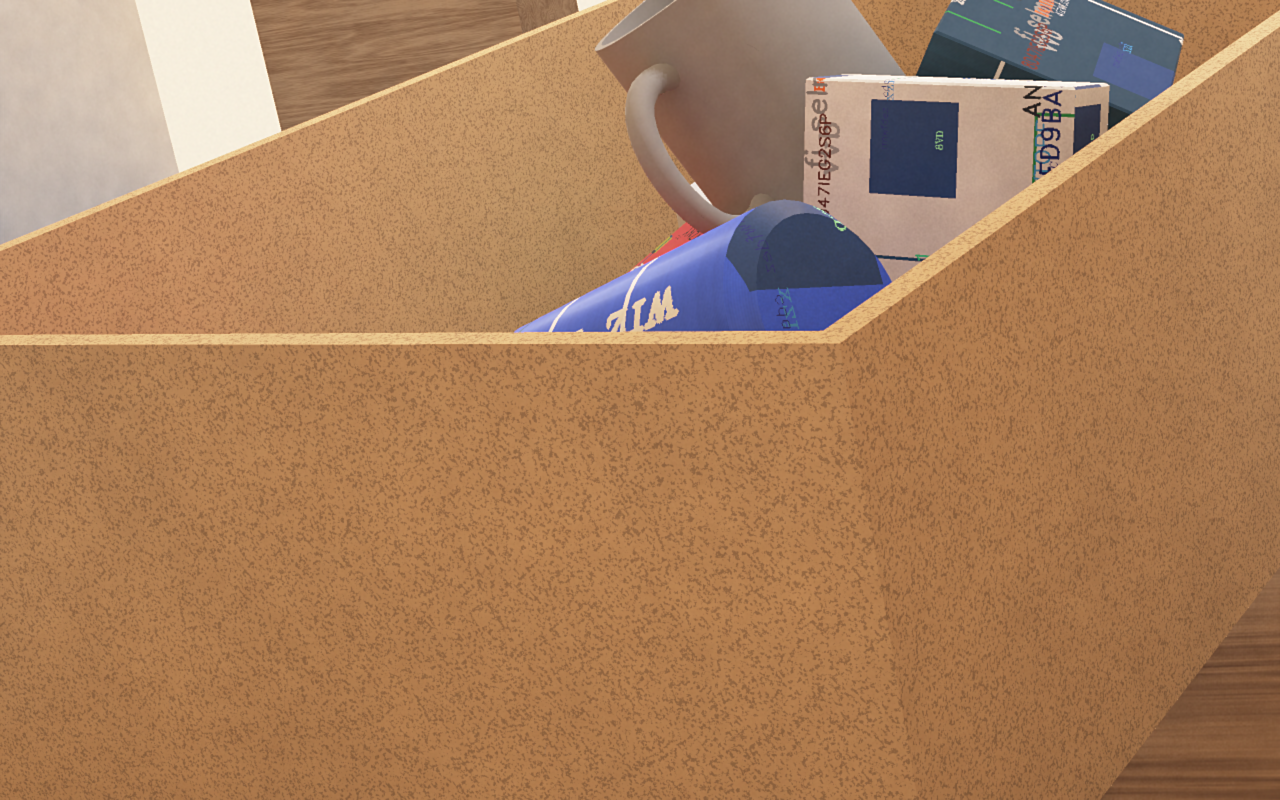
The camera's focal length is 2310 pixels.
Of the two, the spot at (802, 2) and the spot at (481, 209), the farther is the spot at (481, 209).
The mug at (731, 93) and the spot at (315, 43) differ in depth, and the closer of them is the mug at (731, 93).
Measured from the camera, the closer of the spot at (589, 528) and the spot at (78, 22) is the spot at (589, 528).
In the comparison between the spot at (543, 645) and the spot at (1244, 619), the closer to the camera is the spot at (543, 645).
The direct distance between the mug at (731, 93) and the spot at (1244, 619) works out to 24.2 cm.
